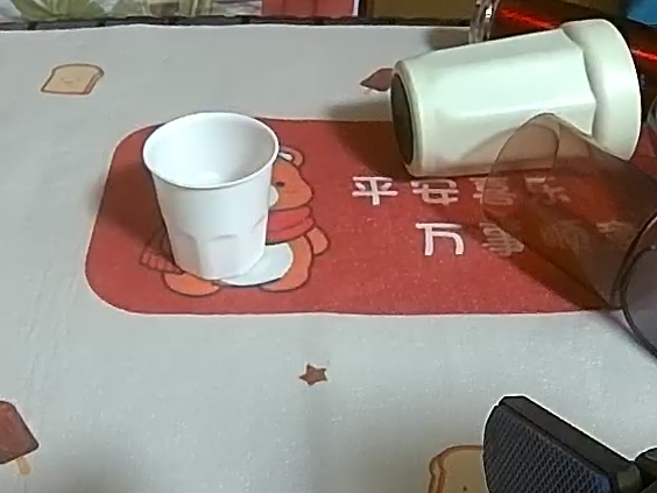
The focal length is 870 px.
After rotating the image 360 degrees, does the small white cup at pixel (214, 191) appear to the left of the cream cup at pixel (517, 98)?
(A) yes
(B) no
(A) yes
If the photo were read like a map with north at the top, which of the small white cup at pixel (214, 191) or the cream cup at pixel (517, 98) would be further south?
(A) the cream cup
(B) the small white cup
(B) the small white cup
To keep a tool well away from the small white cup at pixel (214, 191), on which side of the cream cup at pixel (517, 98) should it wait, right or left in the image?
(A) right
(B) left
(A) right
